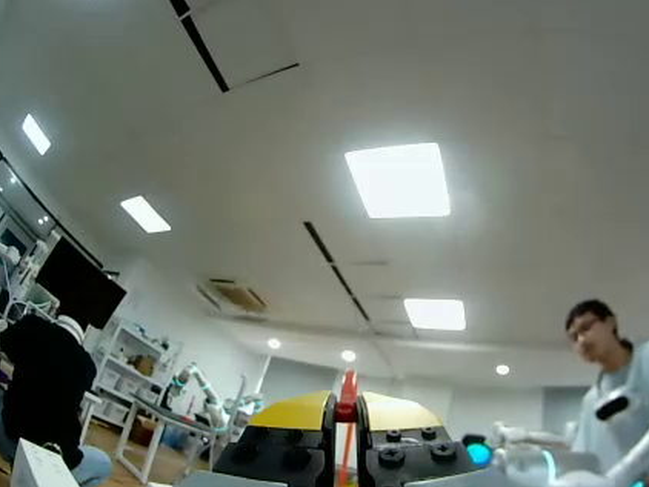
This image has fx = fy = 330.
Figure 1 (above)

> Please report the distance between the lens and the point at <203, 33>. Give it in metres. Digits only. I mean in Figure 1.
1.54
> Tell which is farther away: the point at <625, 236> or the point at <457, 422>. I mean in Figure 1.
point at <457, 422>
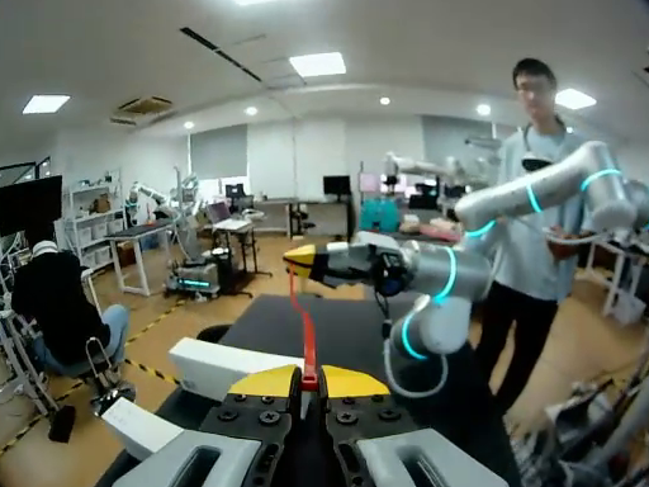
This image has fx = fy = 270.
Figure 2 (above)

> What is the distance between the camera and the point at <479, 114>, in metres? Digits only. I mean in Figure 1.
1.53
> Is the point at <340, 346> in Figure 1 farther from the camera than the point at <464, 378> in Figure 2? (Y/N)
Y.
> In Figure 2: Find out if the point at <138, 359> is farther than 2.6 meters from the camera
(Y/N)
N.
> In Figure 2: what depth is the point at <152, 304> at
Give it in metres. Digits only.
2.48
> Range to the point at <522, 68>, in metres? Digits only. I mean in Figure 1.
1.22
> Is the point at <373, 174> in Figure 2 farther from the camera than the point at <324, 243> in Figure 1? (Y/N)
Y.
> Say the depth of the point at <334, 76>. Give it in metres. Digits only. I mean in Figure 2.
3.19
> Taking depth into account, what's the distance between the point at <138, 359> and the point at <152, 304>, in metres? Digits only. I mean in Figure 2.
1.06
